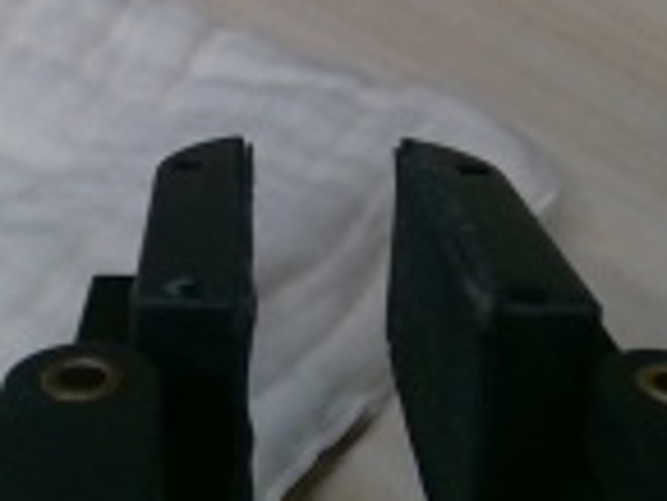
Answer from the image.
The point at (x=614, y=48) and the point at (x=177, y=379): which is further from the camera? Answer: point at (x=614, y=48)
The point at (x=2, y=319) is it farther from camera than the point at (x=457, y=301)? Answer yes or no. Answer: Yes.
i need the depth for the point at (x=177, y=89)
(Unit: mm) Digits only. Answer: 163
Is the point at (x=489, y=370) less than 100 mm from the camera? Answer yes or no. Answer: Yes.
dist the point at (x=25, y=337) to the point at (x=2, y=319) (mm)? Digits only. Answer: 5
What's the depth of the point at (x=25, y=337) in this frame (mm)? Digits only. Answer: 146
